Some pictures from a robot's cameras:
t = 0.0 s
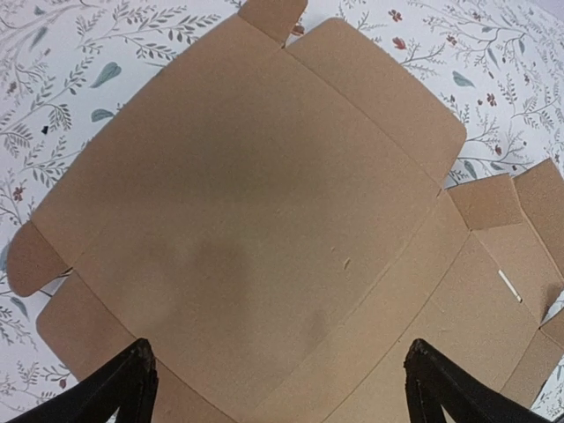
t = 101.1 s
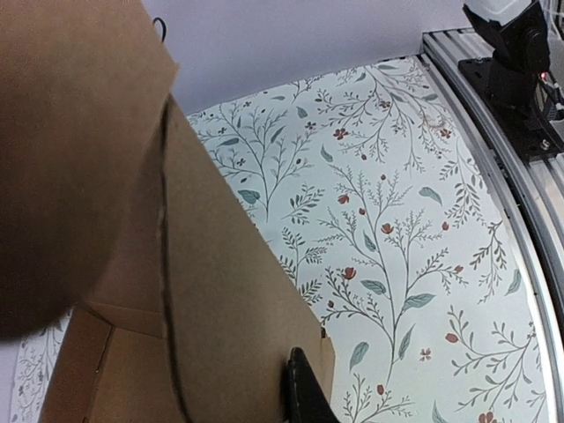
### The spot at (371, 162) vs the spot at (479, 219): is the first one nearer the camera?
no

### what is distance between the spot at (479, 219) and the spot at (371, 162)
0.133 metres

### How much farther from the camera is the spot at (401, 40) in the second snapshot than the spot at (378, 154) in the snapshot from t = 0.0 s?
0.211 metres

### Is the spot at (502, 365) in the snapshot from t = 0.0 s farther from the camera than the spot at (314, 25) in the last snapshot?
no

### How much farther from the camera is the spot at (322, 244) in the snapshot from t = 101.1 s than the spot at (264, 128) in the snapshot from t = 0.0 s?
0.059 metres

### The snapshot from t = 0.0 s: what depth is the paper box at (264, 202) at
0.223 metres

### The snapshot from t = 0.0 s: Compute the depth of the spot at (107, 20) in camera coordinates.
0.220 metres

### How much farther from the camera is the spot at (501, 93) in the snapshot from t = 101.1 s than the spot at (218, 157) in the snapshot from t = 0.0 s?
0.056 metres

